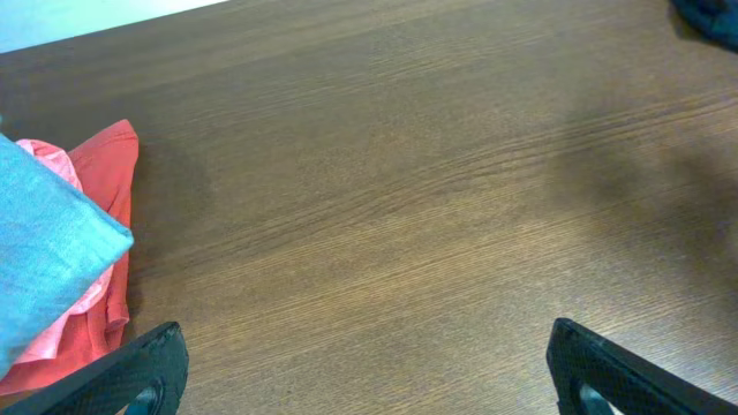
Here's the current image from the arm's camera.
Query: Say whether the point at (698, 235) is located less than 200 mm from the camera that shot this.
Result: no
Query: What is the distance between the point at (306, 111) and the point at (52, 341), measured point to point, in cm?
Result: about 31.7 cm
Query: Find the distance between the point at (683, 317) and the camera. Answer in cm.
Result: about 31.5 cm
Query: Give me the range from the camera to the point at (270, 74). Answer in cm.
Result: about 47.4 cm
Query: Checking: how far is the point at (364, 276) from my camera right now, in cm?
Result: about 34.5 cm
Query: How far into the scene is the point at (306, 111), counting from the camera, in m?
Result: about 0.442 m
